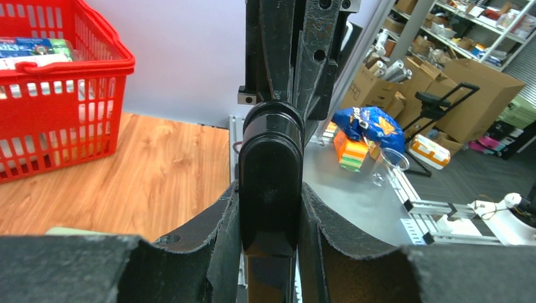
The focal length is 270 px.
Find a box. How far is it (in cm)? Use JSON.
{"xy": [468, 120], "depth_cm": 294.7}
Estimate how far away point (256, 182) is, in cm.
11.4
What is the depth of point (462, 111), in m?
2.964
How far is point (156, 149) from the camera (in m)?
0.657
